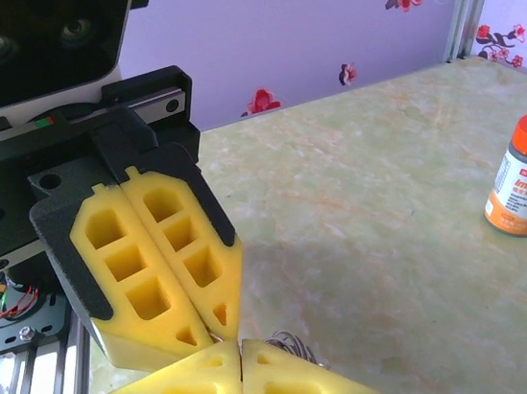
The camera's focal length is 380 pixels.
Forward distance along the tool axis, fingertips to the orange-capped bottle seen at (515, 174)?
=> In the pointing direction, the distance still to close between the jaws and the orange-capped bottle seen at (515, 174) is 24.4cm.
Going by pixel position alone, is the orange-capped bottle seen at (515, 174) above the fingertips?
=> Yes.
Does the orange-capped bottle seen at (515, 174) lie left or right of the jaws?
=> Horizontally, the orange-capped bottle seen at (515, 174) is offset from the gripper to the right.
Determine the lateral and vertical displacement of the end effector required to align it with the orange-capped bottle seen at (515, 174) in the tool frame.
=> The sideways and vertical offset from the gripper's axis to the orange-capped bottle seen at (515, 174) is 24.7cm to the right and 3.4cm down.
